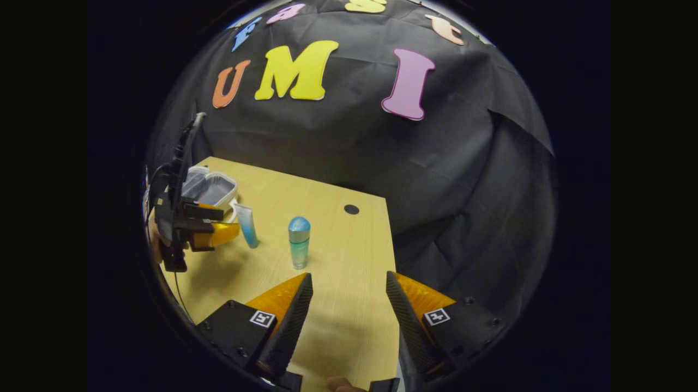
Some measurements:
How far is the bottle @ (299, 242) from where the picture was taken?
Approx. 324 millimeters
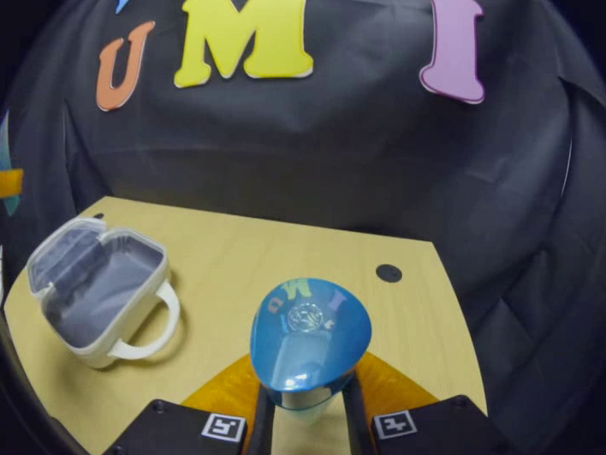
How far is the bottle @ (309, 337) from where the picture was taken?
Approx. 80 millimeters
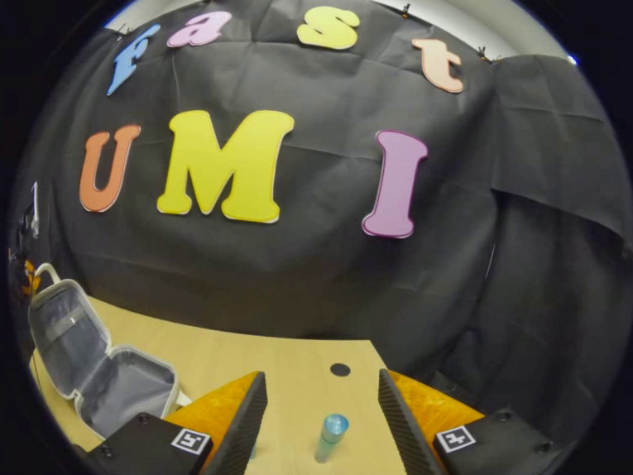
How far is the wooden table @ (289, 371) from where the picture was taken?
Approx. 596 millimeters
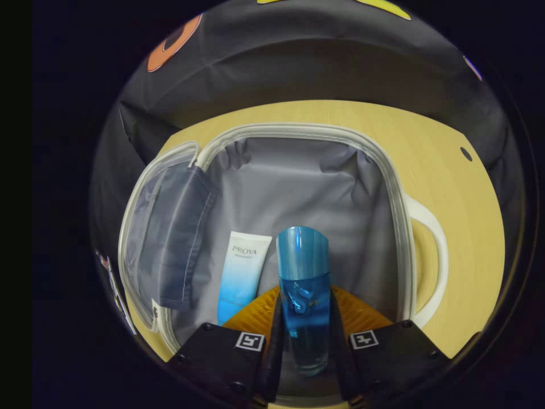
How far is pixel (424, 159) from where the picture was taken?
Approx. 253 millimeters
